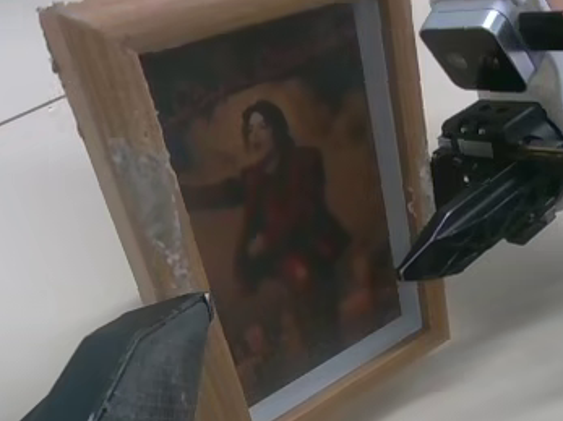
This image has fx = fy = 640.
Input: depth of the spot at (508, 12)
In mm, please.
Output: 236
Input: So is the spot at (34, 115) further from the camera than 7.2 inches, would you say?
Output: Yes
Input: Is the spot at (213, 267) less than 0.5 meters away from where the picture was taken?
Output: Yes
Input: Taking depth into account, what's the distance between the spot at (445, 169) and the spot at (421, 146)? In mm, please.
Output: 51
